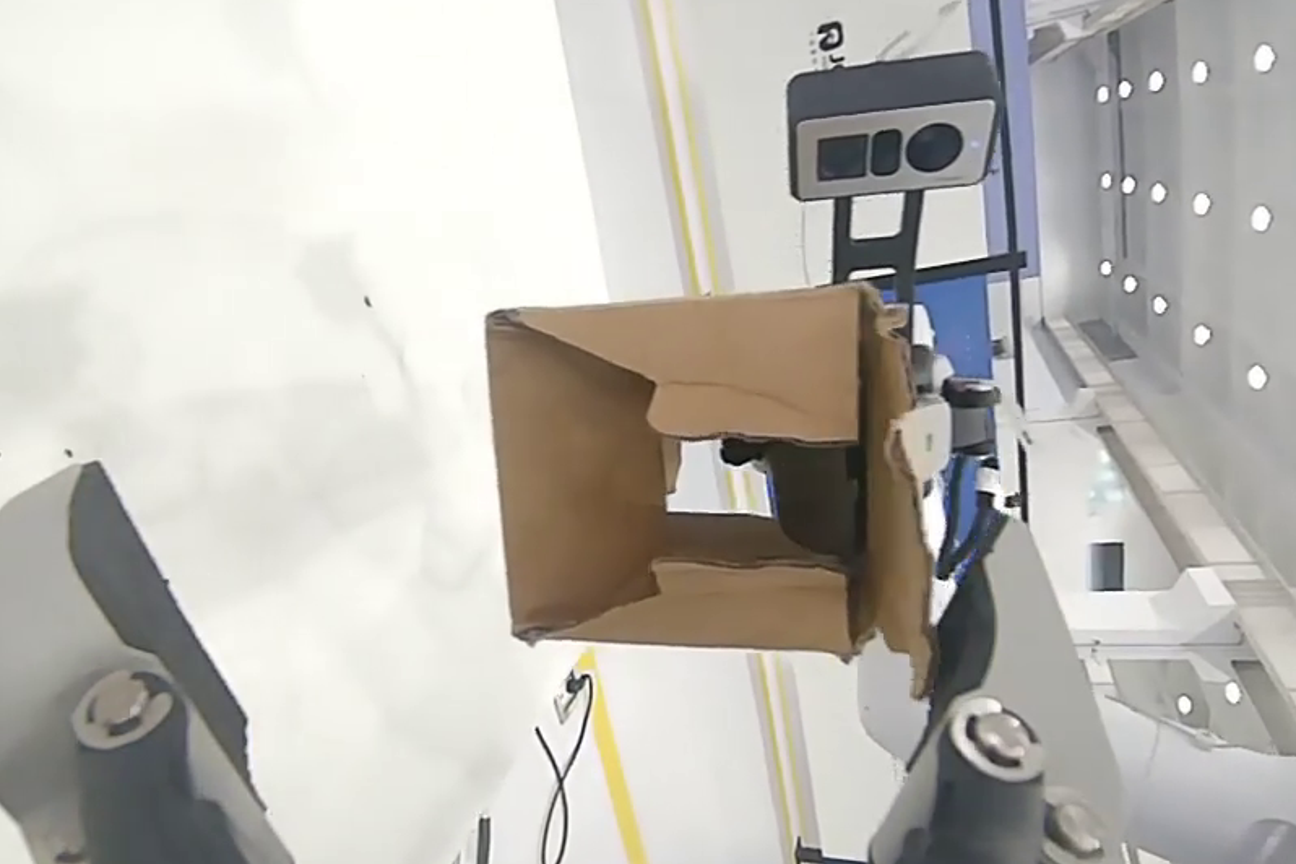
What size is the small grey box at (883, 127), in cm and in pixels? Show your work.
Physical size ≈ 6.5 cm
Opposite edges: (790, 137), (997, 115)
Size in pixels = √((997 - 790)² + (137 - 115)²) = 208 px
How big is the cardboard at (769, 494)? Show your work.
Physical size ≈ 9.3 cm
Opposite edges: (502, 514), (918, 484)
Size in pixels = √((918 - 502)² + (514 - 484)²) = 417 px
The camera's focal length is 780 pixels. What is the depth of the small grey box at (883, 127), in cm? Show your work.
Depth = focal length × physical size / size in pixels = 780 × 6.5 / 208 = 24.4 cm
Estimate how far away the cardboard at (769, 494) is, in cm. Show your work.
Depth = focal length × physical size / size in pixels = 780 × 9.3 / 417 = 17.4 cm
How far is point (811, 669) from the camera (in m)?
3.73
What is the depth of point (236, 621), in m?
0.34
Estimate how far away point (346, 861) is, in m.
0.40
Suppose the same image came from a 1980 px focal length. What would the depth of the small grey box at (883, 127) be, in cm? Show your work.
Depth = focal length × physical size / size in pixels = 1980 × 6.5 / 208 = 61.9 cm
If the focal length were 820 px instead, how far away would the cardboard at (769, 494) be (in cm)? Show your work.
Depth = focal length × physical size / size in pixels = 820 × 9.3 / 417 = 18.3 cm
